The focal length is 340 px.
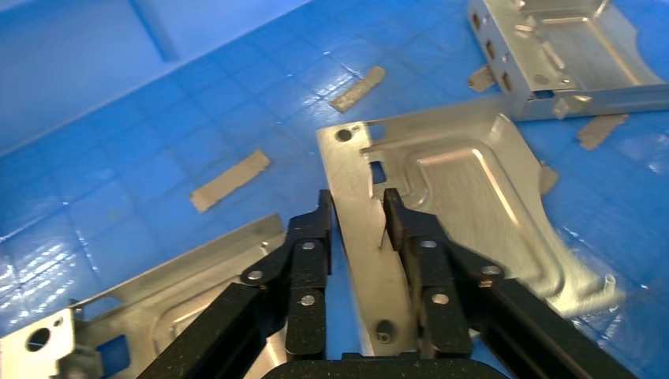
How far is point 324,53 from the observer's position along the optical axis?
223 millimetres

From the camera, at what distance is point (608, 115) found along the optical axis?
19.0 centimetres

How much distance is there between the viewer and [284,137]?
188 mm

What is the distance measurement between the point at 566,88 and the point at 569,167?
40mm

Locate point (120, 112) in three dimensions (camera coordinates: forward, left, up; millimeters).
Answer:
(202, 128, 48)

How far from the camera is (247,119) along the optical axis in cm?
19.5

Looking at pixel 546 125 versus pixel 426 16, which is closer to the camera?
pixel 546 125

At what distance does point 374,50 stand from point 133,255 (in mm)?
182

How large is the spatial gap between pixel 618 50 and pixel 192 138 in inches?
10.41

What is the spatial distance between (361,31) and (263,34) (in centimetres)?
6.7

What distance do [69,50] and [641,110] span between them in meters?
0.312

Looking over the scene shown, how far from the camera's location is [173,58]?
215mm

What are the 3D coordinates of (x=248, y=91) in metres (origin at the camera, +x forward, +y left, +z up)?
(0.207, 0.052, 0.062)

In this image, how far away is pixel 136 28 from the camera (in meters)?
0.193

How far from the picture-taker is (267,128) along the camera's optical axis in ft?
0.629

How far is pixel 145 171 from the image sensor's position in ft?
0.589

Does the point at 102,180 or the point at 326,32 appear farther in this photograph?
the point at 326,32

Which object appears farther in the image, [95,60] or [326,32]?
[326,32]

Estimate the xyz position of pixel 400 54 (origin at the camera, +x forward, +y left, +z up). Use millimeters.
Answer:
(219, -42, 89)

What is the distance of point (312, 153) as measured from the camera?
0.595 ft

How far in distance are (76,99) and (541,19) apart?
295 millimetres
